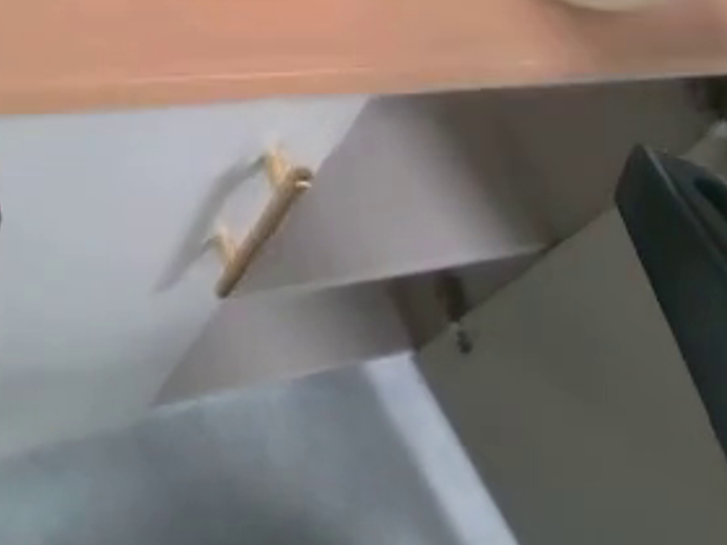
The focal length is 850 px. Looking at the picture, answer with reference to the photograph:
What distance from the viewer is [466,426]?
1.076 m

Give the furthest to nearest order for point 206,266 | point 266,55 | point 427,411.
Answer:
point 427,411 > point 206,266 > point 266,55

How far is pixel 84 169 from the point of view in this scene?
36.8 cm

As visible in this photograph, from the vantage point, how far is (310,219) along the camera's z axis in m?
0.756

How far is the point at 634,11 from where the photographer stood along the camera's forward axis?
46.4 cm

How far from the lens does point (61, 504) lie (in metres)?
0.948

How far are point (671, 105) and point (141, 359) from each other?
492mm

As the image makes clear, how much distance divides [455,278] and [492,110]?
0.210 m

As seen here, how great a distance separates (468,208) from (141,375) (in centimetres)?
36.1

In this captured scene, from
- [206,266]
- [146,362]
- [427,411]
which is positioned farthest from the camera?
[427,411]

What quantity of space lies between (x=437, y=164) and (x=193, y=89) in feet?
1.815

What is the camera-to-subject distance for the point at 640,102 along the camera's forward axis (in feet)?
2.506

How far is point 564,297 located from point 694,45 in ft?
1.467

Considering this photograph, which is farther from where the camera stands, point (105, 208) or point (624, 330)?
point (624, 330)

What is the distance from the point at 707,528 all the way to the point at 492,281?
12.38 inches

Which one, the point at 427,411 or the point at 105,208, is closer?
the point at 105,208

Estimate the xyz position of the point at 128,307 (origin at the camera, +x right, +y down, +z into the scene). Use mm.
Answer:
(-160, 24, 559)

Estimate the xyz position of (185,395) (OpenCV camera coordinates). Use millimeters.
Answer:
(-208, 142, 971)

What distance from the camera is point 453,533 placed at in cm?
117.6

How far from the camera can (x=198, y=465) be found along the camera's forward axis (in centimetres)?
104.2

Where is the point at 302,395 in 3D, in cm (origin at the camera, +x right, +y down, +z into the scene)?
(-8.7, 16.4, 114.7)

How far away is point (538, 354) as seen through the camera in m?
0.947
